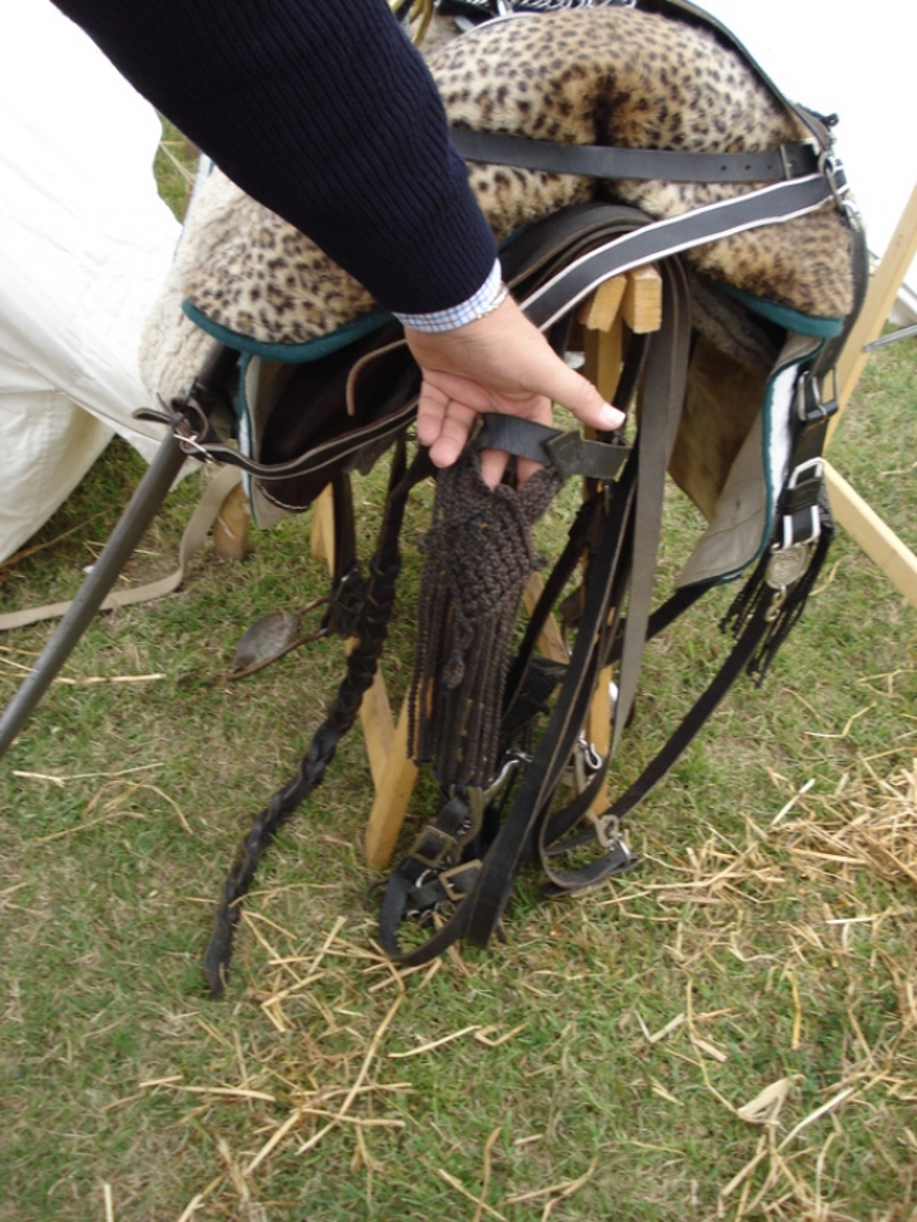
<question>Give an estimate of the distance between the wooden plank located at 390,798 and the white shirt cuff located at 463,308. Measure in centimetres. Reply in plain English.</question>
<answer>The distance is about 64.2 centimetres.</answer>
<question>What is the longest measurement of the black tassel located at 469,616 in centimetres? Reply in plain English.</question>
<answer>Best guess, 26.1 centimetres.</answer>
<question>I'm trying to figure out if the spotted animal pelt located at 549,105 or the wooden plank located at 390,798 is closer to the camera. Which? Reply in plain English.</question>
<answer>That would be the spotted animal pelt.</answer>
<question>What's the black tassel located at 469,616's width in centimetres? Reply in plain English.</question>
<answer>7.8 centimetres</answer>
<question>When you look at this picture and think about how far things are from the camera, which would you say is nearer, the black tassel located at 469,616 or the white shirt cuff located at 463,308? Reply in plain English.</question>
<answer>The white shirt cuff is closest.</answer>
